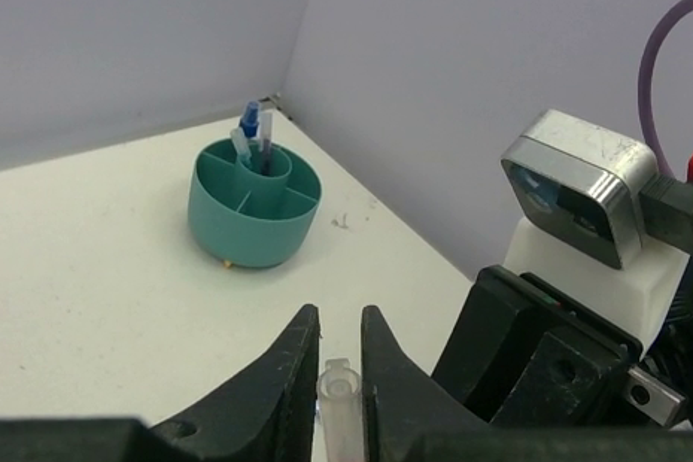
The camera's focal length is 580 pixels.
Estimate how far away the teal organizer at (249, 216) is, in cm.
66.2
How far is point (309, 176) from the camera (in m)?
0.708
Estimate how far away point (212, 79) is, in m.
0.882
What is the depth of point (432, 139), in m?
0.852
